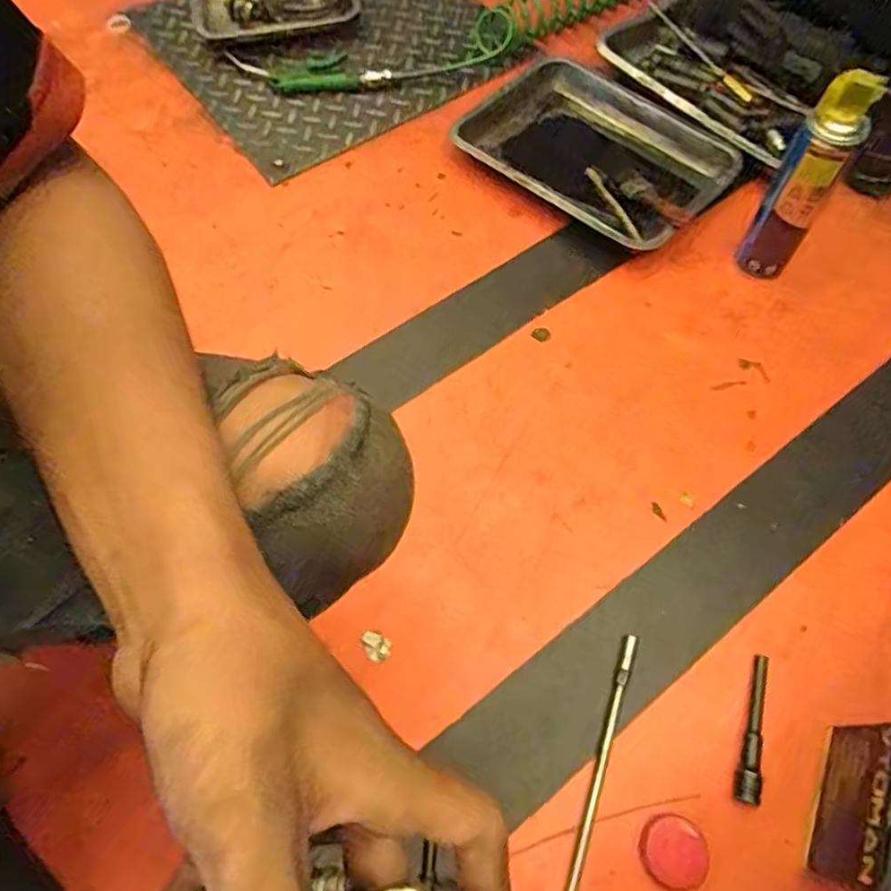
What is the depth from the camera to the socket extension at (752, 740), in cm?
54.9
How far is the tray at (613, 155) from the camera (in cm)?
87.4
